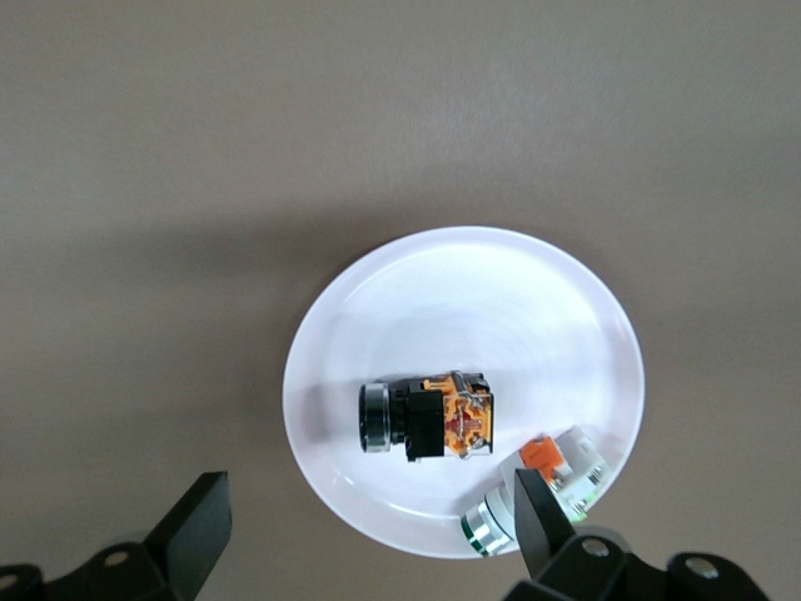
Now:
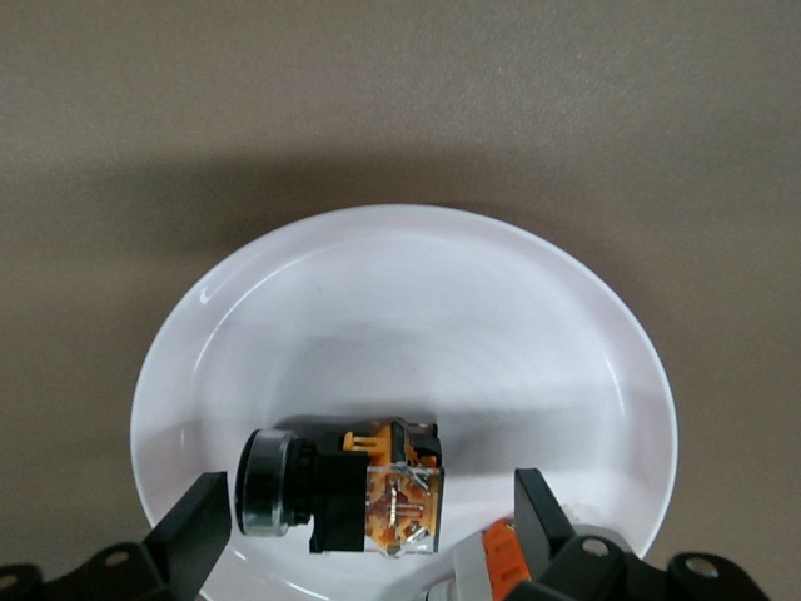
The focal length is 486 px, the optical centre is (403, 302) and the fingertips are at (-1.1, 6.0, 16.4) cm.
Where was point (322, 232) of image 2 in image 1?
[399, 250]
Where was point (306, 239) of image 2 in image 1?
[389, 256]
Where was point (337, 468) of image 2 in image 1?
[422, 400]
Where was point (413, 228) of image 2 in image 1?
[458, 241]
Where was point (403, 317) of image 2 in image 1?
[455, 300]
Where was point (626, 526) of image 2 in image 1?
[616, 432]
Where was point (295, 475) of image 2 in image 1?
[396, 408]
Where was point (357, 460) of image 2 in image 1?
[435, 394]
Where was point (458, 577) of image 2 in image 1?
[507, 483]
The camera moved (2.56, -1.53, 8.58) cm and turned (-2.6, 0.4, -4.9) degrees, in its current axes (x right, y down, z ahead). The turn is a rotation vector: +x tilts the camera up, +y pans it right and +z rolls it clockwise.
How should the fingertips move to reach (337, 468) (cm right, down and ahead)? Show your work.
In image 1: (422, 400)
Lens distortion: small
With the camera's turn undone = (422, 400) rotated by (2.6, -0.4, 4.9) degrees = (411, 378)
Shift in y = 378 - 468 = -90 px
Pixels from centre = 378 - 302 = 76 px
Depth = (focal length * move down - pixels from centre * move ahead) / shift = (486 * (-1.53) - 76 * 8.58) / (-90) = (-743.58 - 652.08) / (-90) = -1395.66 / (-90) = 15.5 cm
Right of the camera = (x - centre x) * depth / focal length = (337 - 403) * 15.5 / 486 = -2.1 cm
Down from the camera = (y - centre y) * depth / focal length = (468 - 302) * 15.5 / 486 = 5.3 cm
From the fingertips = (right, down, depth) - fingertips = (-2.1, 5.3, 15.5) - (-1.1, 6.0, 16.4) = (-1.0, -0.7, -0.9) cm
If I closed now, would that point be between the fingertips? yes
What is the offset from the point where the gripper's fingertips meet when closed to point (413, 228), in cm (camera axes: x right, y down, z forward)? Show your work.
In image 1: (458, 241)
Lens distortion: small
With the camera's turn undone = (458, 241) rotated by (2.6, -0.4, 4.9) degrees = (461, 223)
Shift in x = 461 - 413 = 48 px
Pixels from centre = 461 - 403 = 58 px
Depth = (focal length * move right - pixels from centre * move ahead) / shift = (486 * 2.56 - 58 * 8.58) / 48 = (1244.16 - 497.64) / 48 = 746.52 / 48 = 15.6 cm
Right of the camera = (x - centre x) * depth / focal length = (413 - 403) * 15.6 / 486 = 0.3 cm
Down from the camera = (y - centre y) * depth / focal length = (228 - 302) * 15.6 / 486 = -2.4 cm
From the fingertips = (right, down, depth) - fingertips = (0.3, -2.4, 15.6) - (-1.1, 6.0, 16.4) = (1.4, -8.4, -0.8) cm
If I closed now, would that point be between the fingertips? no
